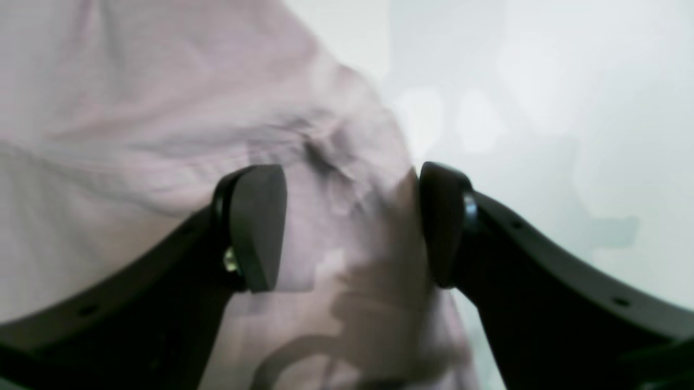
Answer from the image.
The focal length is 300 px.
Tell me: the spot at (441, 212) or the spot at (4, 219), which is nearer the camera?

the spot at (441, 212)

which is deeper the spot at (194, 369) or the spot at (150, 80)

the spot at (150, 80)

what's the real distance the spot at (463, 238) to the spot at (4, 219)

18.2 cm

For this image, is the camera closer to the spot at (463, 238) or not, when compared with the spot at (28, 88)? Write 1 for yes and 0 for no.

1

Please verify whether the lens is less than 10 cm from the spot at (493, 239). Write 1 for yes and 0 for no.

1

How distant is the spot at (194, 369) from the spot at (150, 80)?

10.8 cm

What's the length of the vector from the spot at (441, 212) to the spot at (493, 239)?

1.9 cm

